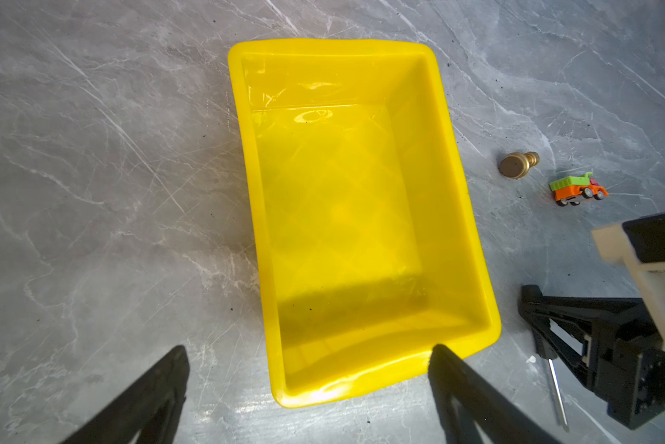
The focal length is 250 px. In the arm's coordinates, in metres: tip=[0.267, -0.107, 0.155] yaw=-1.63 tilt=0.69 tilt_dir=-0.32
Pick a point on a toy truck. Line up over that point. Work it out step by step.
Toy truck: pixel (574, 188)
Going straight down, the gripper lands at: (278, 309)
Error right in the image ≈ 0.355 m
Error up in the image ≈ 0.121 m
Image right, in the arm's axes = (cos(yaw), sin(yaw)) = (cos(-1.63), sin(-1.63)) = (-0.059, -0.998)
Image up, in the arm's axes = (-sin(yaw), cos(yaw)) = (0.998, -0.059)
Move = error right * image right + error up * image up = 0.355 * (-0.059, -0.998) + 0.121 * (0.998, -0.059) = (0.100, -0.361) m
New position = tip + move = (0.267, -0.107) + (0.100, -0.361) = (0.367, -0.468) m
Distance to move = sqrt(0.100^2 + (-0.361)^2) = 0.375 m
Already lined up (within 0.02 m)? 0.375 >= 0.02, so no
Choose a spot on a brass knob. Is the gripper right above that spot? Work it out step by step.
Brass knob: pixel (515, 165)
Going straight down, the gripper lands at: (278, 309)
Error right in the image ≈ 0.275 m
Error up in the image ≈ 0.145 m
Image right, in the arm's axes = (cos(yaw), sin(yaw)) = (cos(-1.63), sin(-1.63)) = (-0.059, -0.998)
Image up, in the arm's axes = (-sin(yaw), cos(yaw)) = (0.998, -0.059)
Move = error right * image right + error up * image up = 0.275 * (-0.059, -0.998) + 0.145 * (0.998, -0.059) = (0.128, -0.283) m
New position = tip + move = (0.267, -0.107) + (0.128, -0.283) = (0.395, -0.390) m
Distance to move = sqrt(0.128^2 + (-0.283)^2) = 0.311 m
Lined up (within 0.02 m)? 0.311 >= 0.02, so no
